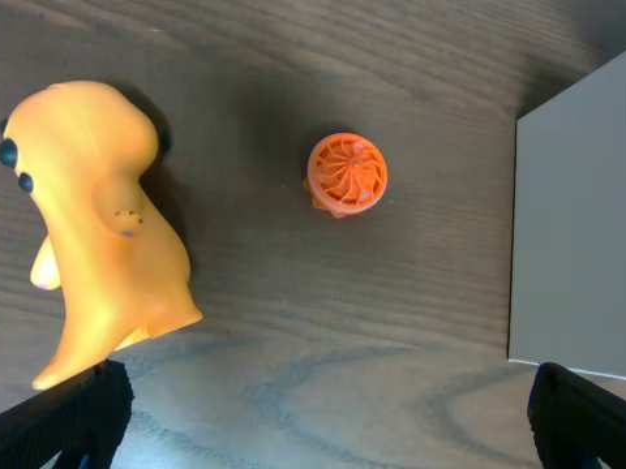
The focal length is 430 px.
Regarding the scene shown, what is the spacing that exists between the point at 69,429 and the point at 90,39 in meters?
0.26

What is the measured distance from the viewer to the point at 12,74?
0.835ft

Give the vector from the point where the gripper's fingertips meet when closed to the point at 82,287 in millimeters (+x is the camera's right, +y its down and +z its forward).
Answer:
(-101, -11, 90)

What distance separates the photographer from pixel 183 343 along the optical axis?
24.9 cm

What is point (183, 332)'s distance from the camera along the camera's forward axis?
0.25 m

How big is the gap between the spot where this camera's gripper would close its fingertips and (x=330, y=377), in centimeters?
17.9

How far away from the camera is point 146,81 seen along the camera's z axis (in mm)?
272

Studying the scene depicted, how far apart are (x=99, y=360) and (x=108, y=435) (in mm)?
109

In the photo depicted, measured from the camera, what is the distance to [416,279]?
289 millimetres

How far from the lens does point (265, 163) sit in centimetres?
28.0

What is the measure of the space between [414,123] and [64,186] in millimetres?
229

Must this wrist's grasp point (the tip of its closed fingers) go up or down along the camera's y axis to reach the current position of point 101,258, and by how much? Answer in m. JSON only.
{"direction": "up", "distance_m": 0.023}

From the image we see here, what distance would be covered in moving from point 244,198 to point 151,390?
125 millimetres

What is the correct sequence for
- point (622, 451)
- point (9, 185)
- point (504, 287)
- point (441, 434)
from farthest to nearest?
point (504, 287) > point (441, 434) > point (9, 185) > point (622, 451)

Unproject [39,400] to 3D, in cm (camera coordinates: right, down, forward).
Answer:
(-4.9, 3.0, 7.7)

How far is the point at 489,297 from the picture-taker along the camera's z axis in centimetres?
29.9

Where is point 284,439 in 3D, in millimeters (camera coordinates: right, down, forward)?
(-17, 123, 252)

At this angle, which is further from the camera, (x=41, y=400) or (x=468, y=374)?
(x=468, y=374)

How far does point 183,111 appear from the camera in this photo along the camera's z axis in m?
0.27

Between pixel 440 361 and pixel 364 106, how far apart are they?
0.610 ft

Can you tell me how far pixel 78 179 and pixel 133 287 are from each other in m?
0.06

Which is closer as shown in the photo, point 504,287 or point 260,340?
point 260,340

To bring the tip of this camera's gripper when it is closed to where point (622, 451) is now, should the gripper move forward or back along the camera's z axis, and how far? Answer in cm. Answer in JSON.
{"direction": "back", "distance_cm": 3.0}

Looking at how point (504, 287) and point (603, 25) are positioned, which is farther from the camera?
point (603, 25)

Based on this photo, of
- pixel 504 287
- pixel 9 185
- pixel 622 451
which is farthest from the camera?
pixel 504 287

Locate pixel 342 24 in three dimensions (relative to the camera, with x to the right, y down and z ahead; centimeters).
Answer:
(2.2, -15.6, 31.2)

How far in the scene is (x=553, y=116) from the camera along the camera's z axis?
0.961ft
